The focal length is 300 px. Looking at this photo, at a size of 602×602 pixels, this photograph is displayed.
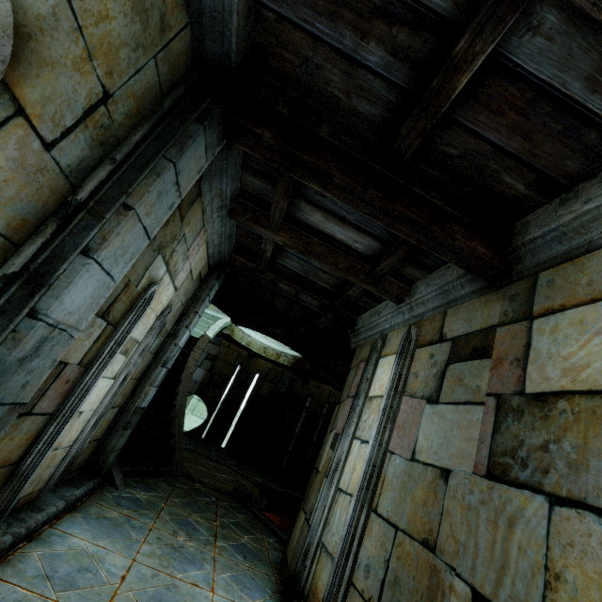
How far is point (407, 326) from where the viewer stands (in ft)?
14.5

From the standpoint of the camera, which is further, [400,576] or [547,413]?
[400,576]

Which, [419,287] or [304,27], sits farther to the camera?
[419,287]

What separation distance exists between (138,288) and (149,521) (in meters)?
3.41

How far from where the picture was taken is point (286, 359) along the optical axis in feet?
37.3

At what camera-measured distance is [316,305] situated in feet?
19.7

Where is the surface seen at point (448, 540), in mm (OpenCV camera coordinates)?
(1076, 1749, 2199)

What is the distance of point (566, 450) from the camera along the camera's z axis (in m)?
1.77

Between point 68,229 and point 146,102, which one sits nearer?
point 68,229

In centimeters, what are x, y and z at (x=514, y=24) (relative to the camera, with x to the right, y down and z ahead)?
(128, -165, 179)

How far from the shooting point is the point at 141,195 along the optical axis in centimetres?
206

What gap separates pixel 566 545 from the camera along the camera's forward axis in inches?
61.6

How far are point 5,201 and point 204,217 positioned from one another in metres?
2.70

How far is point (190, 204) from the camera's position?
3367 millimetres

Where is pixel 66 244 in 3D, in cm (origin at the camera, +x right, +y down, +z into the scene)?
(-140, -34, 179)

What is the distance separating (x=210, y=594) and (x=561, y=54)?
554 cm

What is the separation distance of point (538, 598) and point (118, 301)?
361 cm

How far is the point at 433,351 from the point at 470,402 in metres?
0.94

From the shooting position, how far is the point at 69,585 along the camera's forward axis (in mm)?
2555

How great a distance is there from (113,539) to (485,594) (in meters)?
3.78

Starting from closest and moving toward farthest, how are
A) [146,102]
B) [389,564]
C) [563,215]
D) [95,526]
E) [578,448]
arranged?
1. [578,448]
2. [146,102]
3. [563,215]
4. [389,564]
5. [95,526]

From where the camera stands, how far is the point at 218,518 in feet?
17.9

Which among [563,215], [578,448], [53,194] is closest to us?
[53,194]
